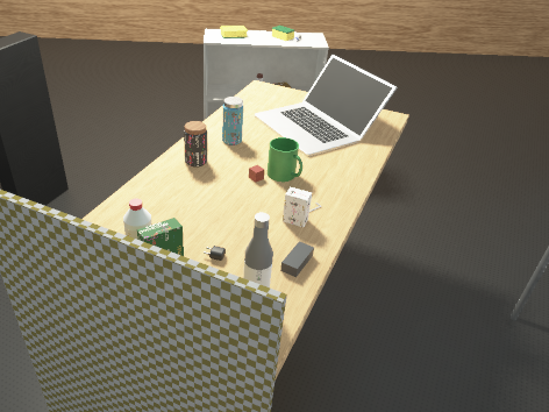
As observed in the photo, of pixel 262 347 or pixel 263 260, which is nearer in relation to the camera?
pixel 262 347

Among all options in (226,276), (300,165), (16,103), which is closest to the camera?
(226,276)

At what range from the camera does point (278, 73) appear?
2.571m

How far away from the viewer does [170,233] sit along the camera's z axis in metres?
1.044

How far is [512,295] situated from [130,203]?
5.989 feet

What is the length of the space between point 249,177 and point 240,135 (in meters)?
0.211

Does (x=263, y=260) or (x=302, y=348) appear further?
(x=302, y=348)

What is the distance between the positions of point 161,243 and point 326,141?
0.872 metres

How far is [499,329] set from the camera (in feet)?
6.910

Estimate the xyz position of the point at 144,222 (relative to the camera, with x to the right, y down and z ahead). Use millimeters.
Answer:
(-302, 39, 1163)

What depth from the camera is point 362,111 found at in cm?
180.5

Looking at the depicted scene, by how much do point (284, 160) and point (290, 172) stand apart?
5.2 centimetres

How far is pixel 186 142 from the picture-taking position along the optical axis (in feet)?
5.033

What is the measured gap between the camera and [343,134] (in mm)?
1804

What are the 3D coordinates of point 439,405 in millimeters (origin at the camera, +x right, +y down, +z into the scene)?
(578, 701, 1785)

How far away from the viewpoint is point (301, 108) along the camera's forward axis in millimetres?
1949

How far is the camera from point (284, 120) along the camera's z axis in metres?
1.861
